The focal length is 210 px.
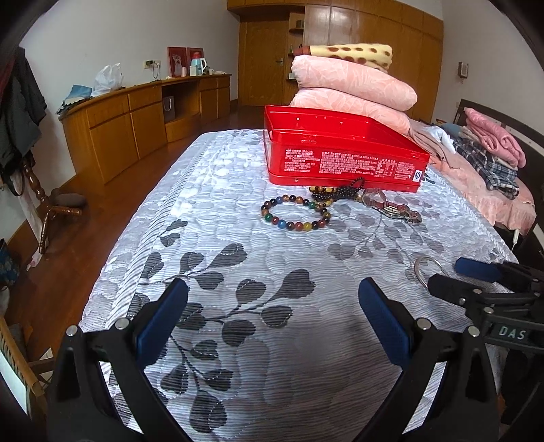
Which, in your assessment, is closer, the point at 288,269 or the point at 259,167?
the point at 288,269

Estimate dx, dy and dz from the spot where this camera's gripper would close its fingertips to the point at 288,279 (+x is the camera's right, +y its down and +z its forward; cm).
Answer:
(1.1, 0.8, 2.3)

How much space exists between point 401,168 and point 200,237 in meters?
0.276

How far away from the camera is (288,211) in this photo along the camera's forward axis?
8.62 inches

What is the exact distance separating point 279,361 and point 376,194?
0.696ft

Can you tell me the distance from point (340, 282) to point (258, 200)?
0.129 metres

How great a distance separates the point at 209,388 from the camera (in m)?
0.088

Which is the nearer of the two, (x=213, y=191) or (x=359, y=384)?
(x=359, y=384)

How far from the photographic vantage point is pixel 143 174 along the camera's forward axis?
1.250 metres

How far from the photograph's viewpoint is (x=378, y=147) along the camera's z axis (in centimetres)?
23.1

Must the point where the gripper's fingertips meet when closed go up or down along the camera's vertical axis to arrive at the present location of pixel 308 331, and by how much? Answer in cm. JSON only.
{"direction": "down", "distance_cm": 3.6}

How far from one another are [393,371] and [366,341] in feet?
0.102

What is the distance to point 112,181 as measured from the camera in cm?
116.6

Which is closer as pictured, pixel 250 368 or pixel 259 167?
pixel 250 368

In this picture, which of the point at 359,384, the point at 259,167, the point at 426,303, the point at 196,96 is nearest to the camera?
the point at 359,384

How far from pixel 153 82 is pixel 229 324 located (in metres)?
1.877

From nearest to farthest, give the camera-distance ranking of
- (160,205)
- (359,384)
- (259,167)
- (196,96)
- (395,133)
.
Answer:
(359,384) → (160,205) → (259,167) → (395,133) → (196,96)

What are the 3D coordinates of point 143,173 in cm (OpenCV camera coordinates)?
(-93.2, -36.1, 126.6)

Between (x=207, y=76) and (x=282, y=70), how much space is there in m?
1.932

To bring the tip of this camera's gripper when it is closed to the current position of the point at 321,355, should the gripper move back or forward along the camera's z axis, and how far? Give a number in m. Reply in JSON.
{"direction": "back", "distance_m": 0.022}

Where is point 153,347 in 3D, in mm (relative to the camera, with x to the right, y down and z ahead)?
(-47, 48, 60)

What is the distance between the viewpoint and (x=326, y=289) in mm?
149

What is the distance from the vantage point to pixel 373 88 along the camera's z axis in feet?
2.515

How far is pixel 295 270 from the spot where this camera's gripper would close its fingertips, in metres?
0.035

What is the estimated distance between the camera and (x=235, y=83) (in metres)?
3.369

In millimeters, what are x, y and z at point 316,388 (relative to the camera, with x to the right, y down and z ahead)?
(24, 95, 91)

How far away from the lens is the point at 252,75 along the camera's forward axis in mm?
3316
